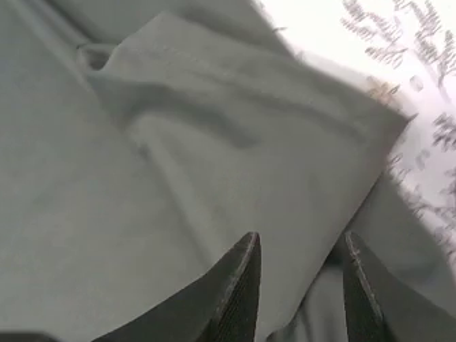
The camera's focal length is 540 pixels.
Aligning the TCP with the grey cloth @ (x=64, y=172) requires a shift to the left.
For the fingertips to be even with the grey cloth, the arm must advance 10.2 centimetres.
